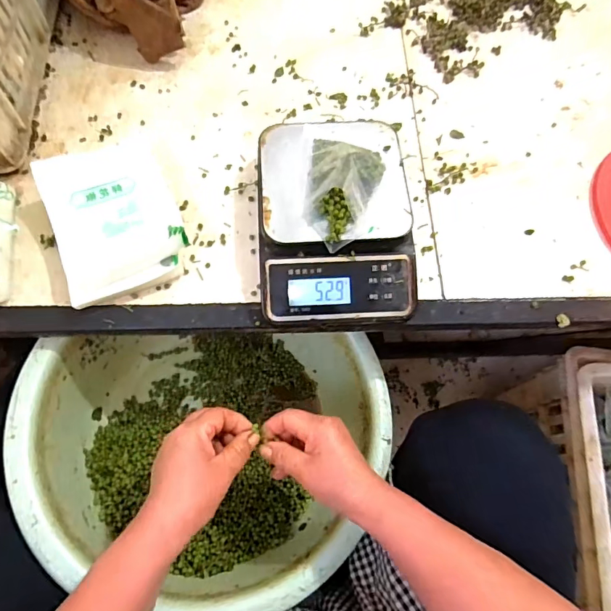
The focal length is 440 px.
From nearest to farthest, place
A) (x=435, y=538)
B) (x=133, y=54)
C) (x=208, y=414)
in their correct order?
(x=435, y=538)
(x=208, y=414)
(x=133, y=54)

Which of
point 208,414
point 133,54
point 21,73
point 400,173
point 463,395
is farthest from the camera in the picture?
point 463,395

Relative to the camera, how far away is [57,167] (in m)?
0.447

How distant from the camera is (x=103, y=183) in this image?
453 mm

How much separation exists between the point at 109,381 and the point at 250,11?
53.2 cm

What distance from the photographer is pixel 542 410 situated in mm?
660

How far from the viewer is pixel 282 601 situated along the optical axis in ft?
1.336

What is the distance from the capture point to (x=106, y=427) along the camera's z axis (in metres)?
0.546

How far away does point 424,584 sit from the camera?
338 millimetres

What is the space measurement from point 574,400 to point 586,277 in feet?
0.602

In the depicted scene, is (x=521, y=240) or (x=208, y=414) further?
(x=521, y=240)

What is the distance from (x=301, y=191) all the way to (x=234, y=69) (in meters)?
0.249

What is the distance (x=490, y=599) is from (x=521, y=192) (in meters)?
0.404

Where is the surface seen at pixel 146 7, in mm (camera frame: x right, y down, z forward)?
(-185, -348, 515)

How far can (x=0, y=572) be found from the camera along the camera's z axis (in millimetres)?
381

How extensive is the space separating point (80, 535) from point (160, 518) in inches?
6.31

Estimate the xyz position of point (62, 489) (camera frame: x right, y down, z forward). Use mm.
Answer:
(-247, 186, 447)

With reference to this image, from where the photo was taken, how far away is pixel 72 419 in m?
0.498

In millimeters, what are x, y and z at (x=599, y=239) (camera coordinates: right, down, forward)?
(320, -72, 481)

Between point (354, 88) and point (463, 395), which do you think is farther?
point (463, 395)

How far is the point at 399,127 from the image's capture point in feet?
1.765

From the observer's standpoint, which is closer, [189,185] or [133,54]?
[189,185]

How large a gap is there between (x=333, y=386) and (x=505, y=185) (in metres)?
0.320
